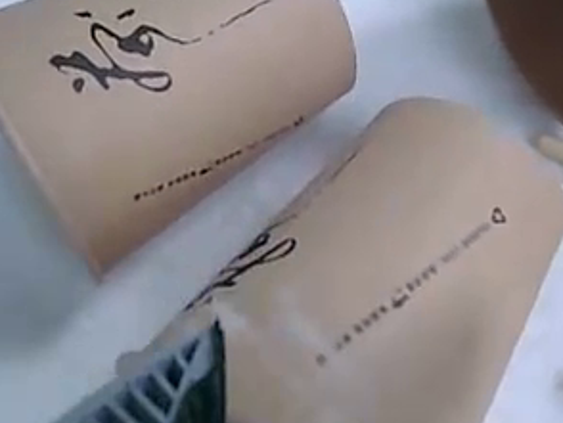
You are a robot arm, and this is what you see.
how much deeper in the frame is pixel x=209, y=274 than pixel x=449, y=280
roughly 0.069 m
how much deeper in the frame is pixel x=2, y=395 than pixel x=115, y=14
roughly 0.031 m
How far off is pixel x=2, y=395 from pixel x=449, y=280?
roughly 0.128 m
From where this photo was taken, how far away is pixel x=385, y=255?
roughly 0.169 m
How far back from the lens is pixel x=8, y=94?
roughly 0.185 m
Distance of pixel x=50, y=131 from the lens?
roughly 0.187 m
